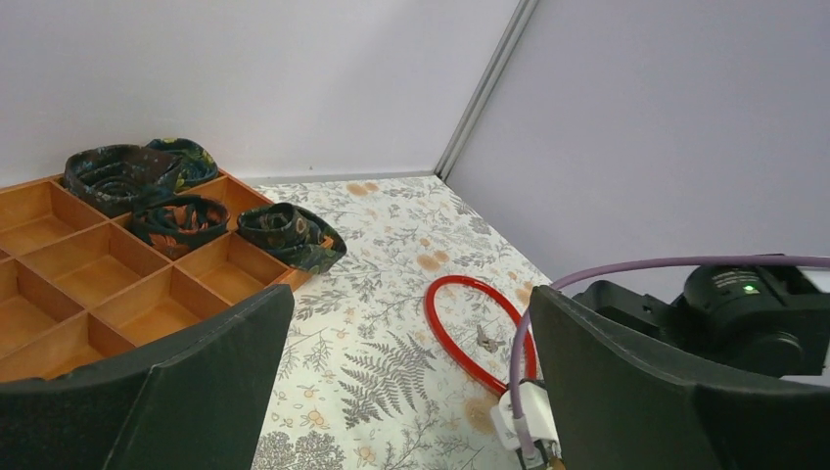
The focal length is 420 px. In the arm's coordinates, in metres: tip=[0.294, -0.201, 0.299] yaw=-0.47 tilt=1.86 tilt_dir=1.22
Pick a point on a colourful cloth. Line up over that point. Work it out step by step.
Colourful cloth: at (281, 227)
Going straight down, the gripper lands: below the picture
Gap right in the picture ≈ -0.082 m
Gap up in the picture ≈ 0.285 m
Picture right, in the arm's axes = (cos(yaw), sin(yaw)) = (cos(-0.47), sin(-0.47)) = (0.892, -0.453)
Picture up, in the arm's axes = (-sin(yaw), cos(yaw)) = (0.453, 0.892)
Move = gap right · picture right + gap up · picture up = -0.082 · (0.892, -0.453) + 0.285 · (0.453, 0.892) = (0.056, 0.291) m
Target = tip + move = (0.294, -0.201) + (0.056, 0.291) = (0.350, 0.090) m
Distance to move = √(0.056² + 0.291²) = 0.296 m
Lined up before the move (within 0.02 m)? 0.296 ≥ 0.02, so no
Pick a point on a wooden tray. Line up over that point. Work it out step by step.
Wooden tray: at (70, 305)
Going straight down, the gripper lands: below the picture
Gap right in the picture ≈ -0.214 m
Gap up in the picture ≈ 0.152 m
Picture right, in the arm's axes = (cos(yaw), sin(yaw)) = (cos(-0.47), sin(-0.47)) = (0.892, -0.453)
Picture up, in the arm's axes = (-sin(yaw), cos(yaw)) = (0.453, 0.892)
Move = gap right · picture right + gap up · picture up = -0.214 · (0.892, -0.453) + 0.152 · (0.453, 0.892) = (-0.122, 0.233) m
Target = tip + move = (0.294, -0.201) + (-0.122, 0.233) = (0.172, 0.032) m
Distance to move = √((-0.122)² + 0.233²) = 0.263 m
Lined up before the move (within 0.02 m)? 0.263 ≥ 0.02, so no
